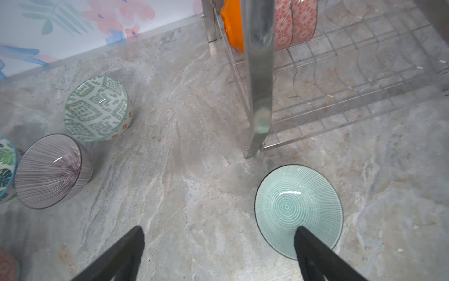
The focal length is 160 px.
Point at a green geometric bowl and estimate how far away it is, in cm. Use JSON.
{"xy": [297, 197], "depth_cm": 26.0}
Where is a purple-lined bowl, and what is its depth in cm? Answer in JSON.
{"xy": [53, 173], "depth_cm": 29.0}
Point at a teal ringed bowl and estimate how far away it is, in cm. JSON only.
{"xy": [335, 203], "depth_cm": 21.4}
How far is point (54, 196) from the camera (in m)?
0.273
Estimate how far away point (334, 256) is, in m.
0.068
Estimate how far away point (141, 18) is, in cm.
37.8
